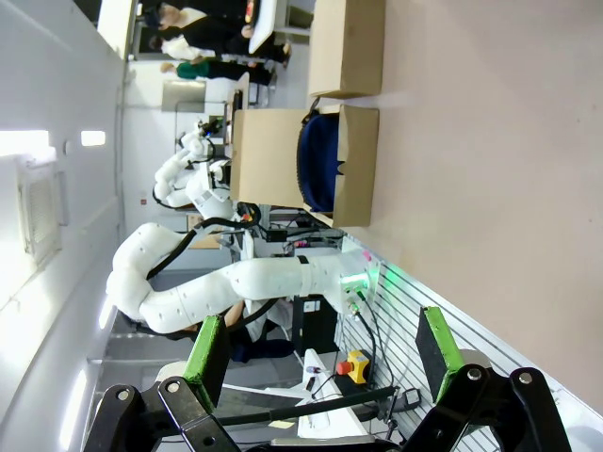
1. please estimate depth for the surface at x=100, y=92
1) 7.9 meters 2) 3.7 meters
2
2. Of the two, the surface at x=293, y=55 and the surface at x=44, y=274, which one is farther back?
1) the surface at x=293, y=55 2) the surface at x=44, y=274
1
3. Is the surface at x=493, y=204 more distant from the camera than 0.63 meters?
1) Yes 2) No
2
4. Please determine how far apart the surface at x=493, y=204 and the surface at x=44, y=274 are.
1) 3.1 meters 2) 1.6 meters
1
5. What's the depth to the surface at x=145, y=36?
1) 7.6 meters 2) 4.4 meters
2
